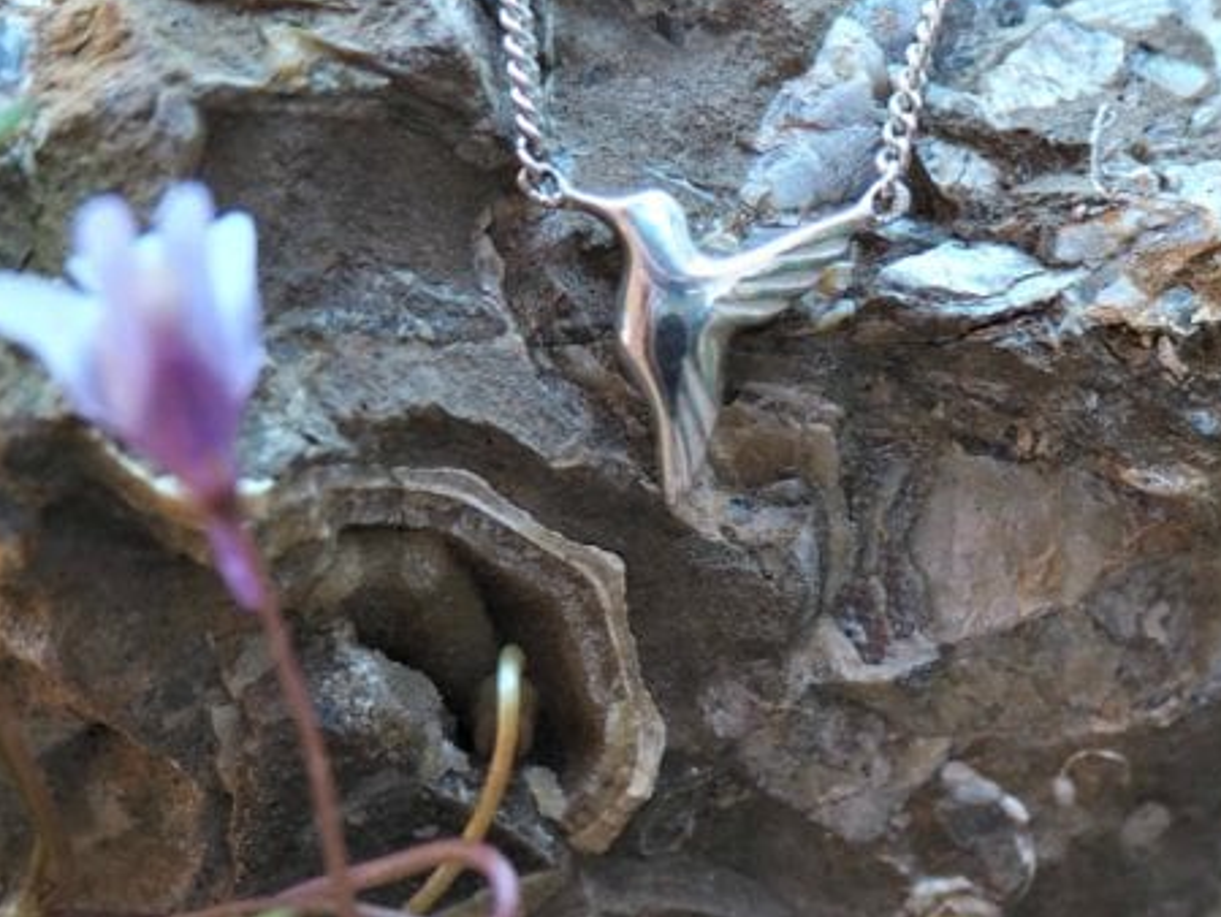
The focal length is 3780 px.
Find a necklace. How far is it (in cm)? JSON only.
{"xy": [649, 223], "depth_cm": 17.1}
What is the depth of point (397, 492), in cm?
16.9
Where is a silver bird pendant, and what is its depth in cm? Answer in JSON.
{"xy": [704, 310], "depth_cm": 17.0}
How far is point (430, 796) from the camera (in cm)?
17.4
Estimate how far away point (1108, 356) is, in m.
0.174
